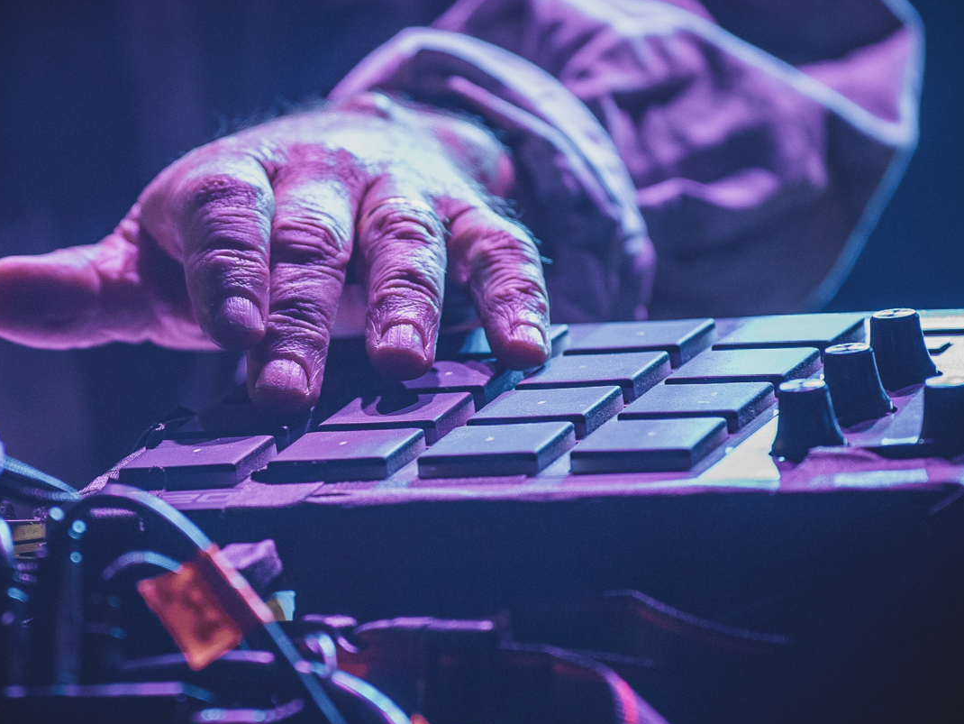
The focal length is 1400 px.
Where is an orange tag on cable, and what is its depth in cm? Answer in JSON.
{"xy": [205, 606], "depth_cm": 34.6}
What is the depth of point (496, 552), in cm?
39.0
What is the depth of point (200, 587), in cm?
34.5
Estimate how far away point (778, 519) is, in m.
0.366
